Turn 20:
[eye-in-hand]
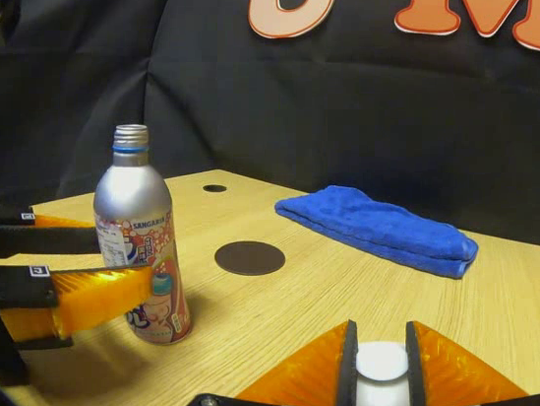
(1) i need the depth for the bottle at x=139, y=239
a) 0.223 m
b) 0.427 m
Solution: a
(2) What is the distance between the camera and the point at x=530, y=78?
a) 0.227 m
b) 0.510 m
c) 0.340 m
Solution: c
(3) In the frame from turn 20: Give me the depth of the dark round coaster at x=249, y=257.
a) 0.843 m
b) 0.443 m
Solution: b
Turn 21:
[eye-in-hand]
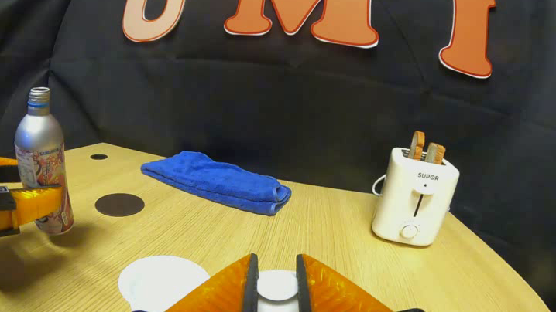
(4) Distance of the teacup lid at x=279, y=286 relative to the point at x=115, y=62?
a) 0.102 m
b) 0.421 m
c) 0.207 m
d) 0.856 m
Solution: d
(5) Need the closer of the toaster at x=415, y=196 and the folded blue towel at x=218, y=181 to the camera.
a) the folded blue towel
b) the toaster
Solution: b
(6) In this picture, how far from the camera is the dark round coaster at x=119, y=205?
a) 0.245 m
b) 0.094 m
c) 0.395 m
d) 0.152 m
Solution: c
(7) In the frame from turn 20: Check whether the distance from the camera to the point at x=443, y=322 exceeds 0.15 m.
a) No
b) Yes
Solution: b
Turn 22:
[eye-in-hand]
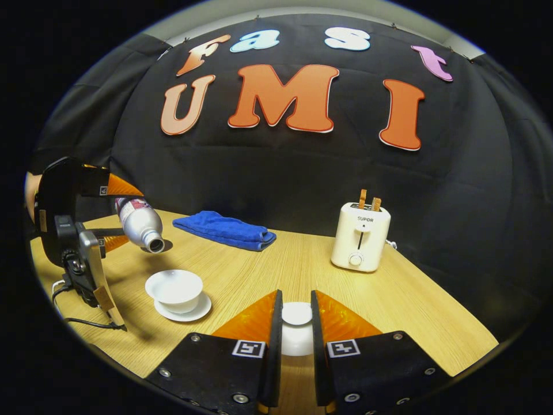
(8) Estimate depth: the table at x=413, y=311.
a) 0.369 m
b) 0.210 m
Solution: b
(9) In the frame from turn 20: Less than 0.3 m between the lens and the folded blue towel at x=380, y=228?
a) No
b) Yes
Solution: a
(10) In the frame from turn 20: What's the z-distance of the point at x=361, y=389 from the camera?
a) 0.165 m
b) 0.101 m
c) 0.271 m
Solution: b
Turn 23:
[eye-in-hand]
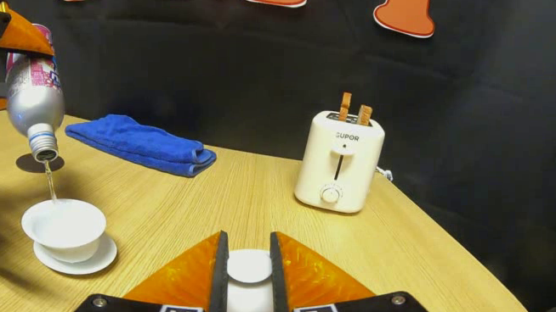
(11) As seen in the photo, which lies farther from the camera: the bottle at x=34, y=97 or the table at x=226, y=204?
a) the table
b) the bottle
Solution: a
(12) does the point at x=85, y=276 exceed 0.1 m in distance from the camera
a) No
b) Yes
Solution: b
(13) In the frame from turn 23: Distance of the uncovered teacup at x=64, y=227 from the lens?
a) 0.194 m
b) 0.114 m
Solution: a
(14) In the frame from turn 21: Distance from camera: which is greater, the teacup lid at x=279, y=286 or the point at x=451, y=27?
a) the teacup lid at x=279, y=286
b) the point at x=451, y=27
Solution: b
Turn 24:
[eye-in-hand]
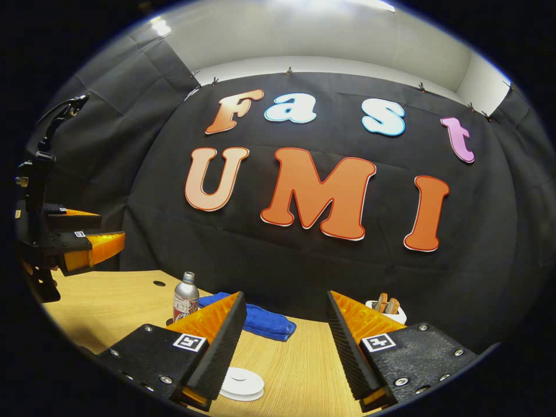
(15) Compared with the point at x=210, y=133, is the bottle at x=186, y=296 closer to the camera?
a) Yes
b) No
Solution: a
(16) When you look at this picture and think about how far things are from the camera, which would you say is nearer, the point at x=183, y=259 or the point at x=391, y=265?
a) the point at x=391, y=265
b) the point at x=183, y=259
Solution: a
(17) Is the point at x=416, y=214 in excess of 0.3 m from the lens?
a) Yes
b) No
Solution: a
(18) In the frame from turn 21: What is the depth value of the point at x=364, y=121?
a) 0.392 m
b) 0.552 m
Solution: b
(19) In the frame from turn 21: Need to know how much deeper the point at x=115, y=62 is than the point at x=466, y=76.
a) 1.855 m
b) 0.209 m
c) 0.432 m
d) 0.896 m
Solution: b
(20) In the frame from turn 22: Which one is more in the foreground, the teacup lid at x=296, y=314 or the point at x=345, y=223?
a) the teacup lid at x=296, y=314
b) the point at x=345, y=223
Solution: a
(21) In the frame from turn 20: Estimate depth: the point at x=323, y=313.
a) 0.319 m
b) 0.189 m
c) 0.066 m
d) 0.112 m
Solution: a
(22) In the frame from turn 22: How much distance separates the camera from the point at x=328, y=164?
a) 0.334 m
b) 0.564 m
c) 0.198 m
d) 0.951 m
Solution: b
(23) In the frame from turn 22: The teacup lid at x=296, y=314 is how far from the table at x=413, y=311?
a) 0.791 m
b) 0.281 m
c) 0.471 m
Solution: b
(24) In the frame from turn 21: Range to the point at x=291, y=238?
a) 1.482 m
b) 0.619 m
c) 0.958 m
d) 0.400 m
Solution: d
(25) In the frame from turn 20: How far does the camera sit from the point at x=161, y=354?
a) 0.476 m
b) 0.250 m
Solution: b
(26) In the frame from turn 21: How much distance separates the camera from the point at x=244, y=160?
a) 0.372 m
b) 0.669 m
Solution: b
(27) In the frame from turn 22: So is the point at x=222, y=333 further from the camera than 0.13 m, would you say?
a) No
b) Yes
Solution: a
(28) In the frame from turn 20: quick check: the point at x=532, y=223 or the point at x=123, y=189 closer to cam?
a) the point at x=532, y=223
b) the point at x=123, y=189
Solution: b
